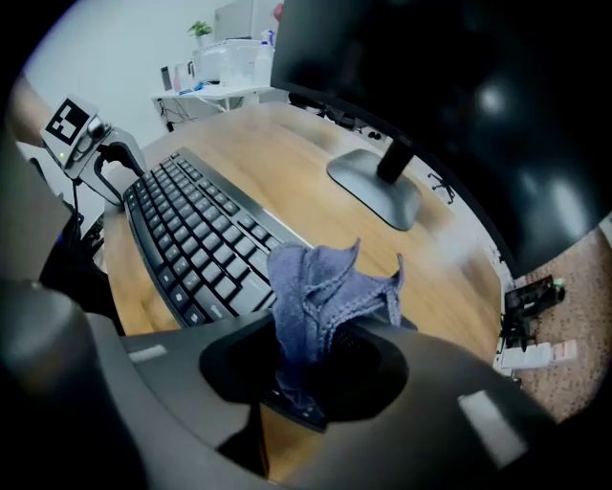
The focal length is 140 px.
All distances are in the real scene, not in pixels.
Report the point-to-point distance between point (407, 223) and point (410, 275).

3.6 in

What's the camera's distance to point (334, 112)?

47.7 in

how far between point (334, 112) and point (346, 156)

59.2 in

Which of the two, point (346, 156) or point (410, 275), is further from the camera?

point (346, 156)

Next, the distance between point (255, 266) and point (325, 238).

3.5 in

